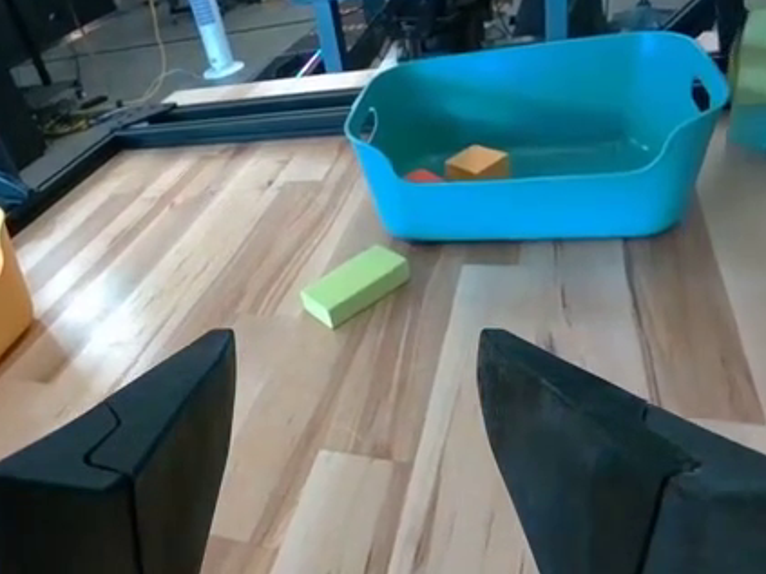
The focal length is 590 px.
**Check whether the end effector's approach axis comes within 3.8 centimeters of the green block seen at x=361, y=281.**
no

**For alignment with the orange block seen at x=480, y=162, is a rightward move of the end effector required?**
yes

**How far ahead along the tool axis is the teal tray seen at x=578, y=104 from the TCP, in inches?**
13 inches

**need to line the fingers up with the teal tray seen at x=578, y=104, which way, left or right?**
right

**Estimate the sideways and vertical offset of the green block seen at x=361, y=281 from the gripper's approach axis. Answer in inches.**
right: 1 inch; down: 3 inches

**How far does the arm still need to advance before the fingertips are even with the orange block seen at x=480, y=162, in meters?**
0.30 meters

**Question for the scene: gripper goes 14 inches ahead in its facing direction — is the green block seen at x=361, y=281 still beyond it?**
no

